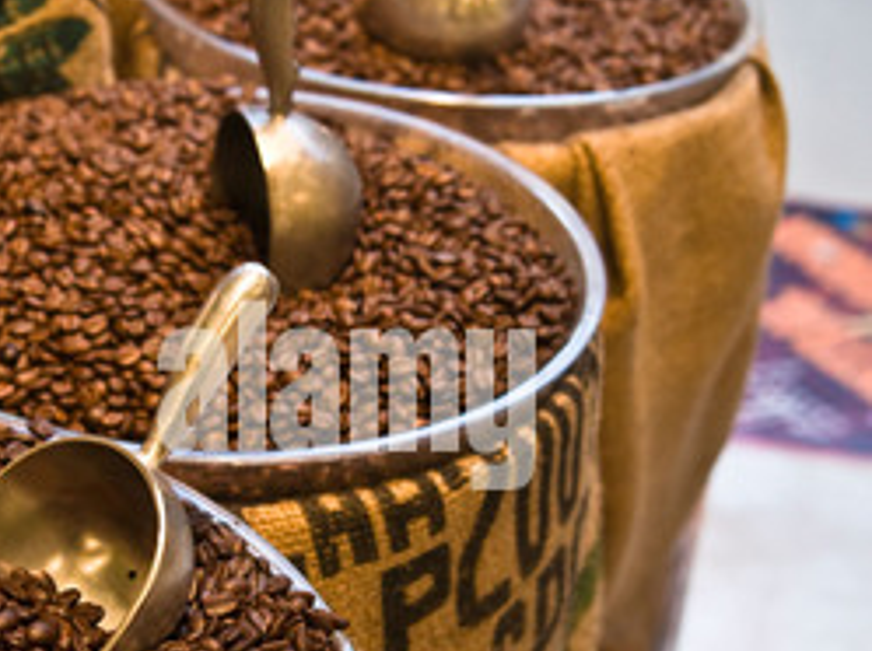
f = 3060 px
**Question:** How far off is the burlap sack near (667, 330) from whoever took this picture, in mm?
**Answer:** It's roughly 1949 mm from the lens.

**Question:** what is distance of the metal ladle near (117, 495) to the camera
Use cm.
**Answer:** Estimated at 141.5 cm.

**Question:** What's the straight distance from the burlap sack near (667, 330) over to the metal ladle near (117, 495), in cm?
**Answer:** About 62.5 cm, straight-line.

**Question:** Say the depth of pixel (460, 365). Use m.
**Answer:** The camera is 1.573 m from pixel (460, 365).

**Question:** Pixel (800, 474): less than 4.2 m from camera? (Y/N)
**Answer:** Y.

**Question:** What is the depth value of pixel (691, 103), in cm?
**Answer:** Close to 190.3 cm.

